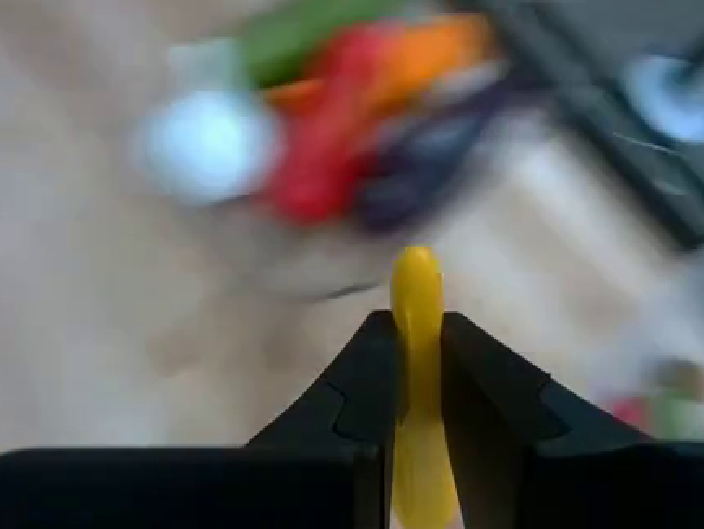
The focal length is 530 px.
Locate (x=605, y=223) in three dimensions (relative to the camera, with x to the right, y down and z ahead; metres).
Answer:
(0.166, -0.027, 0.336)

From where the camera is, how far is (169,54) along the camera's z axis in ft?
1.00

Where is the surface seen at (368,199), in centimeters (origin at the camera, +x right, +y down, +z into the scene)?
(0.9, -3.3, 26.9)

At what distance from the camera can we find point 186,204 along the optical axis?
28.1 centimetres

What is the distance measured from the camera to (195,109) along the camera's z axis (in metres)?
0.24

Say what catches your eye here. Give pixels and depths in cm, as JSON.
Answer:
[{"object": "slim yellow pepper", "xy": [415, 388], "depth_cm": 9.9}]

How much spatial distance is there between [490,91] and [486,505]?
27.1 centimetres

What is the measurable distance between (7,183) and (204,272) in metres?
0.10

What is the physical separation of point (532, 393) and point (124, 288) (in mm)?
235

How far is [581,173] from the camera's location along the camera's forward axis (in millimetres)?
344

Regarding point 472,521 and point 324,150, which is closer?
point 472,521

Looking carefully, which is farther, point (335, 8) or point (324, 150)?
point (335, 8)

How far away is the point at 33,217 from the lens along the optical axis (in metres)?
0.26

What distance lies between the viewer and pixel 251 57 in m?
0.27

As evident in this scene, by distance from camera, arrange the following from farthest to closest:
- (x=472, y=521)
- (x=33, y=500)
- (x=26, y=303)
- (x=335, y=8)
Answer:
(x=335, y=8)
(x=26, y=303)
(x=472, y=521)
(x=33, y=500)

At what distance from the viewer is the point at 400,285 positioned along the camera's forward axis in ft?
0.33

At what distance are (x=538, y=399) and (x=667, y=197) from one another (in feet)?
1.06

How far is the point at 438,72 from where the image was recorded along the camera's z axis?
298 mm
